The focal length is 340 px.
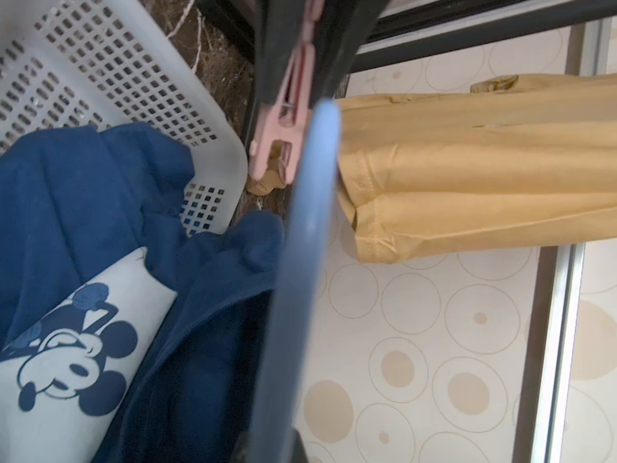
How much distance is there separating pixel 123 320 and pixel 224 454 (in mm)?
121

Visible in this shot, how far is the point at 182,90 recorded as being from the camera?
320 millimetres

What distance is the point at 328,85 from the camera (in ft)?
0.470

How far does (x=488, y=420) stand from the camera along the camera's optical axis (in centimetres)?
53.6

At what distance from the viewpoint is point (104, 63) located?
0.304 metres

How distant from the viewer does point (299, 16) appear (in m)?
0.121

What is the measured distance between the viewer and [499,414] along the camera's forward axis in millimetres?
532

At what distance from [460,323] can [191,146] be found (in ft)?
1.628

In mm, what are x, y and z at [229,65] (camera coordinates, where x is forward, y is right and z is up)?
(494, -116, 221)

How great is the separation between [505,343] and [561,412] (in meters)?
0.102

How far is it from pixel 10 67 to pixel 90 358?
250 millimetres

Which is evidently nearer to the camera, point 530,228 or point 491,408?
point 530,228

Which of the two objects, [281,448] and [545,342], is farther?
[545,342]

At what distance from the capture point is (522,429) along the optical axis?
20.25 inches

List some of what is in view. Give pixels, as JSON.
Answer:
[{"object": "blue hanger", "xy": [305, 247]}]

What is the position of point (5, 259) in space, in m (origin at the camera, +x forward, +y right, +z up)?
(0.198, -0.196, -0.016)

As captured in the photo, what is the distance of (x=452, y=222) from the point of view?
238 mm

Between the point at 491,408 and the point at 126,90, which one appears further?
the point at 491,408
